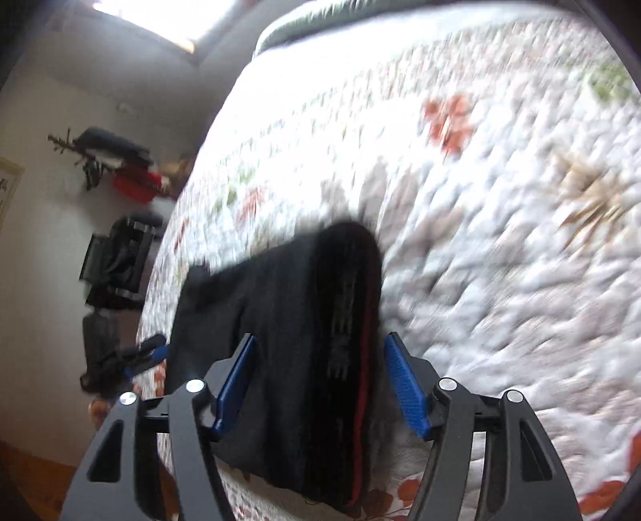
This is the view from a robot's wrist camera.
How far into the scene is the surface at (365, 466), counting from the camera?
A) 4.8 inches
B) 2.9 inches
A)
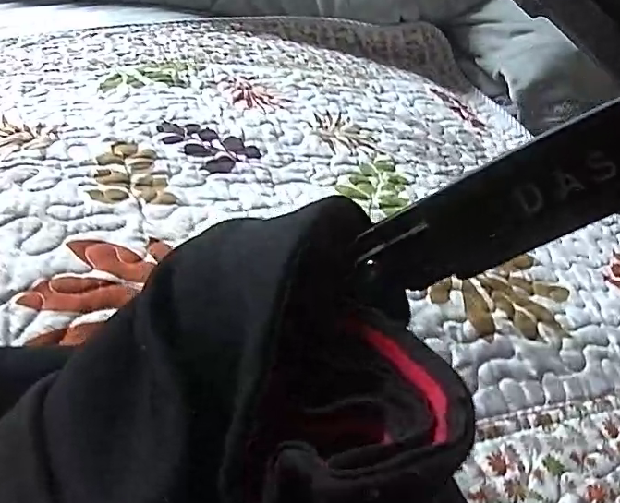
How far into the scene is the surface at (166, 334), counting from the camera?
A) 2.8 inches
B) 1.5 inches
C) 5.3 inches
C)
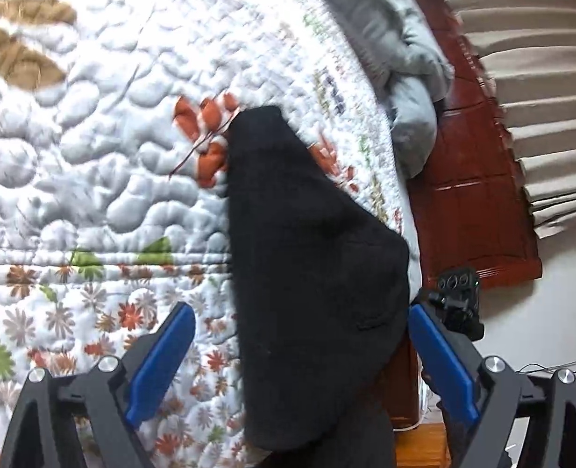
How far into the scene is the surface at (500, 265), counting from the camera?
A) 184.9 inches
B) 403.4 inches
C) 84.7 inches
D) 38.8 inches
D)
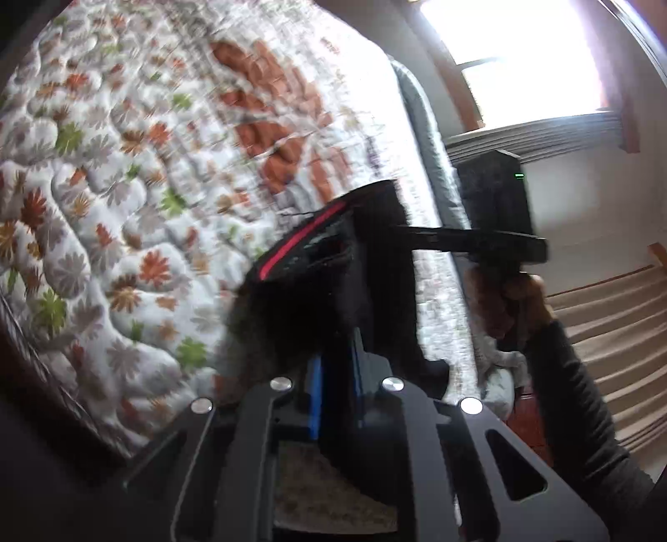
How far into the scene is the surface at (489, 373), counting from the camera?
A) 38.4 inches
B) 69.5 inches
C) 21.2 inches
A)
